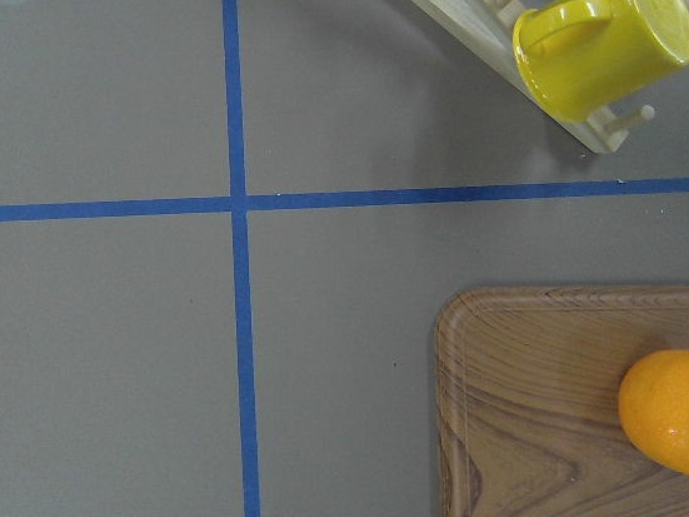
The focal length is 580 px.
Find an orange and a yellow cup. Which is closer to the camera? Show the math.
Orange: pixel (657, 386), depth ≈ 33.8 cm
Yellow cup: pixel (614, 34), depth ≈ 29.7 cm
Depths: 29.7 < 33.8
Answer: yellow cup
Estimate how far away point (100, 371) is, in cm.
36.7
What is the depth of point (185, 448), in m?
0.366
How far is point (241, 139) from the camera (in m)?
0.387
